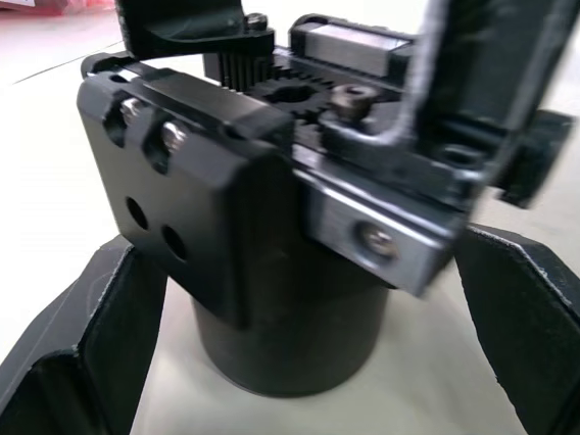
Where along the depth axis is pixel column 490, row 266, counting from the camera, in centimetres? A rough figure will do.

8

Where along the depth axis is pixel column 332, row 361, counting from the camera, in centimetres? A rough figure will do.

9

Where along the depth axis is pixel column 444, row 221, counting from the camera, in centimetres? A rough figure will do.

5

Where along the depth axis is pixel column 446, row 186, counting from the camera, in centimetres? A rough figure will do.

5

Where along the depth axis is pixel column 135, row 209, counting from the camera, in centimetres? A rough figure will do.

6

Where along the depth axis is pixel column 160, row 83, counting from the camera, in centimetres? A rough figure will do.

6

